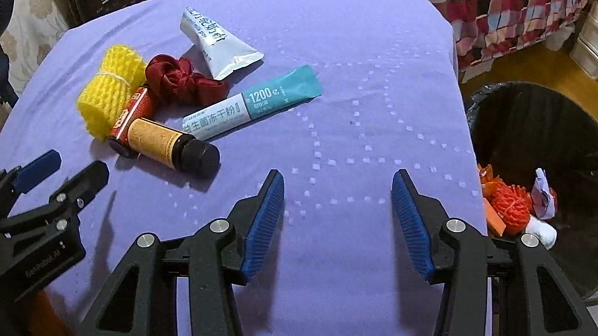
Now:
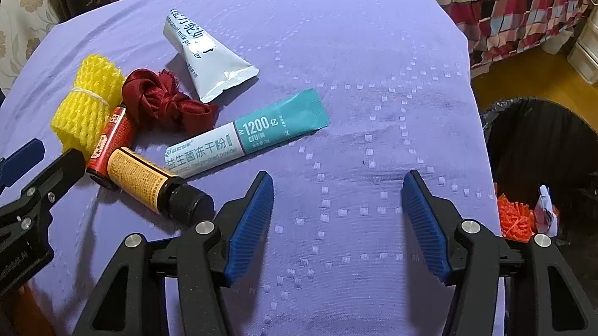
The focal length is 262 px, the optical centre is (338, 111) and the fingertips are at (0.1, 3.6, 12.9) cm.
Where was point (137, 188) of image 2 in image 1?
[153, 146]
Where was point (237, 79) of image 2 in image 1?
[245, 62]
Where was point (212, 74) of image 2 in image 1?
[224, 58]
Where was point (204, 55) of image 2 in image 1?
[217, 43]
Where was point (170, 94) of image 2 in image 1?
[188, 74]
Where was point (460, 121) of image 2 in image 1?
[438, 89]
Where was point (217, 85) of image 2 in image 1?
[228, 67]
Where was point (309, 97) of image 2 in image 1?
[305, 72]
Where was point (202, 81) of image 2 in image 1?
[215, 63]
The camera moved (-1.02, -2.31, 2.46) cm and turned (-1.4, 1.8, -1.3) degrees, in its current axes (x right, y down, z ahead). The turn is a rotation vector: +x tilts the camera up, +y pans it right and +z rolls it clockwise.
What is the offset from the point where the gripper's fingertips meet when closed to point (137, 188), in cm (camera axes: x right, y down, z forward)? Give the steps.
Match in image 1: (153, 146)
Lens distortion: too large to triangulate
Depth ≈ 9.7 cm
Right of the camera ≈ -10.1 cm
Down from the camera ≈ 3.9 cm
Offset = (right, down, depth) - fingertips = (-10.1, 3.9, 9.7) - (0.1, 3.6, 12.9) = (-10.2, 0.3, -3.2) cm
Would the fingertips close on that exact spot? no
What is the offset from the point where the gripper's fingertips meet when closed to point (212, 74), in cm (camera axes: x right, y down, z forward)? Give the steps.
Match in image 1: (224, 58)
Lens distortion: too large to triangulate
Depth ≈ 15.4 cm
Right of the camera ≈ -8.2 cm
Down from the camera ≈ -2.4 cm
Offset = (right, down, depth) - fingertips = (-8.2, -2.4, 15.4) - (0.1, 3.6, 12.9) = (-8.3, -6.0, 2.5) cm
Would the fingertips close on that exact spot? no
